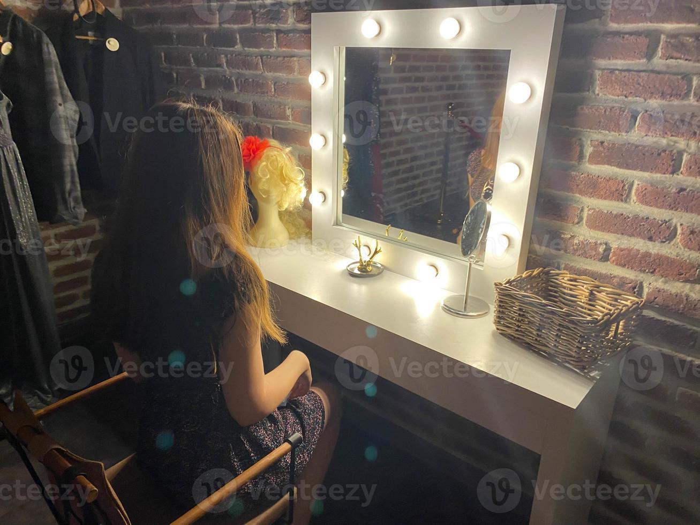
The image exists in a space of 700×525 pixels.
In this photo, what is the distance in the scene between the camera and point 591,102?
1.15 meters

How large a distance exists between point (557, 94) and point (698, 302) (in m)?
0.56

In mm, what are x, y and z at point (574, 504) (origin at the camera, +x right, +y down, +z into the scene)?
(553, 597, 1251)

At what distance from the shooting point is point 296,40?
1686 mm

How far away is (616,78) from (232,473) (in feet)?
3.98

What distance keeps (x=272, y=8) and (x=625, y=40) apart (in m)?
1.12

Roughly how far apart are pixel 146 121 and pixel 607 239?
110 cm

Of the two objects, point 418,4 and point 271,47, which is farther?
point 271,47

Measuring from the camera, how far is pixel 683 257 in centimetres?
112

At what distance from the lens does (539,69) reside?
1.16 metres

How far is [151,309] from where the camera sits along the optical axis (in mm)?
1032

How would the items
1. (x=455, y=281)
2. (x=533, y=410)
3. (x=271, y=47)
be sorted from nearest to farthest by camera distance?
(x=533, y=410) < (x=455, y=281) < (x=271, y=47)

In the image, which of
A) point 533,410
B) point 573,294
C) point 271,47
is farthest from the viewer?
point 271,47

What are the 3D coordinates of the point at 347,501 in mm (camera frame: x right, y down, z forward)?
(-9, 761, 1621)

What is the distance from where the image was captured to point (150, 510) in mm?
1049

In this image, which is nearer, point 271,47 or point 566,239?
point 566,239

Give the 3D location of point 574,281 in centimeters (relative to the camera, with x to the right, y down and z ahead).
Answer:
(54, 5, 123)

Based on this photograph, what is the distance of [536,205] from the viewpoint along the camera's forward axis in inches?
51.2

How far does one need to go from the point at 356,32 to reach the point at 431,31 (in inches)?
9.9

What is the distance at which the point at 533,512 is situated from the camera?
1102 millimetres

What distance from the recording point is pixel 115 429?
53.4 inches

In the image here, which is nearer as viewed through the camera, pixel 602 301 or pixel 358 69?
pixel 602 301

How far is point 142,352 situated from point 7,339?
1212 millimetres
